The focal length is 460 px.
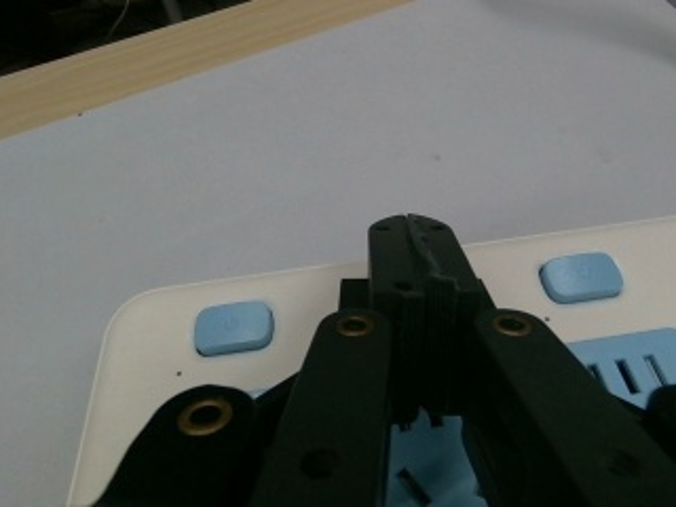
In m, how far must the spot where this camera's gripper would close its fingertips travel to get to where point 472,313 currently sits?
0.035

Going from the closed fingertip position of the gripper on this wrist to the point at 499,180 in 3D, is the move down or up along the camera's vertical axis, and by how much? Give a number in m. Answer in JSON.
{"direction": "up", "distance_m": 0.029}

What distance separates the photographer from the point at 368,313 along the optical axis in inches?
2.93

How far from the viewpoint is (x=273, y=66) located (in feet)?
0.739

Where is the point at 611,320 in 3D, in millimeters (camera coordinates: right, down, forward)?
(63, 15, 100)

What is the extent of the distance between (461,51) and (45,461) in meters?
0.224

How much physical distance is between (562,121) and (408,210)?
0.079 meters

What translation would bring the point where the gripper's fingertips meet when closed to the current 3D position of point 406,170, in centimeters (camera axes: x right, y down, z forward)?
(0.8, -3.4, 6.5)

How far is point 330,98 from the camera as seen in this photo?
206 mm

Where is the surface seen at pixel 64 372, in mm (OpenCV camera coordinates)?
(-81, 36, 143)

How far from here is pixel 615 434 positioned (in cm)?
5.0

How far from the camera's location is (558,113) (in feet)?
0.605

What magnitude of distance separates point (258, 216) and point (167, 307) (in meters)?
0.061

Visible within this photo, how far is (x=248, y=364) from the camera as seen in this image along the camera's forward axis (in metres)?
0.106

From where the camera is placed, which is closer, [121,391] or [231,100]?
[121,391]

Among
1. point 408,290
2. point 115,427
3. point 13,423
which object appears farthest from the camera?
point 13,423

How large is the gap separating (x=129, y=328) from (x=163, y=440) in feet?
0.218

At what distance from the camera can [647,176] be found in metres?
0.160

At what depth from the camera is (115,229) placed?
0.175 metres

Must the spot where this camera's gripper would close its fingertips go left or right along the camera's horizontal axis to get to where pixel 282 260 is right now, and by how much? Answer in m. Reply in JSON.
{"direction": "left", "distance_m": 0.037}

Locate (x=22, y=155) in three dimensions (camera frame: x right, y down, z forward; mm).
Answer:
(-135, -42, 207)

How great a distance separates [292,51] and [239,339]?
174 millimetres

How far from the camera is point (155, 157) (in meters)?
0.197

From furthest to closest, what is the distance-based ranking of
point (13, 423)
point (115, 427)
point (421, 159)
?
point (421, 159) > point (13, 423) > point (115, 427)

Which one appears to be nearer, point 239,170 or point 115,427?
point 115,427

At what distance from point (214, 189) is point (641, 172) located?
16.1 centimetres

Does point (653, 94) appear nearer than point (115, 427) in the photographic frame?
No
